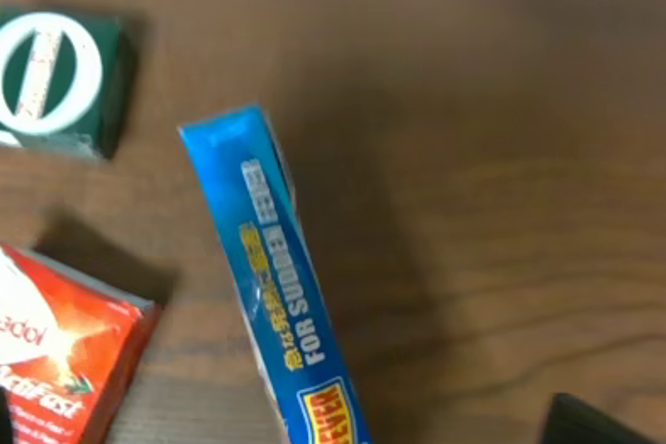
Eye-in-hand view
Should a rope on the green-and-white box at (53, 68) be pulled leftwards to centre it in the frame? no
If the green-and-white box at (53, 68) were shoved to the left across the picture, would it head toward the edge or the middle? the edge
